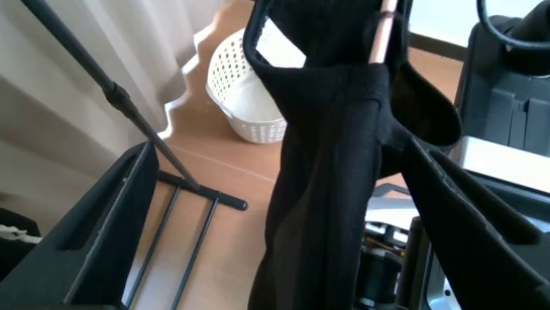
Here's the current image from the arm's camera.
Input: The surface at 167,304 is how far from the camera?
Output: 118.6 centimeters.
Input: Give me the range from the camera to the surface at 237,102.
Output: 139.0 centimeters.
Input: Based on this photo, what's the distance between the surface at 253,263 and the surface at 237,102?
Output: 65.6 centimeters.
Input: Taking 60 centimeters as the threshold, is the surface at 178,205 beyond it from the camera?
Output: Yes.
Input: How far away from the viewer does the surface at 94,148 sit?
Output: 90.8 centimeters.
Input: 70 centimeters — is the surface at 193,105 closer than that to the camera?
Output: No.
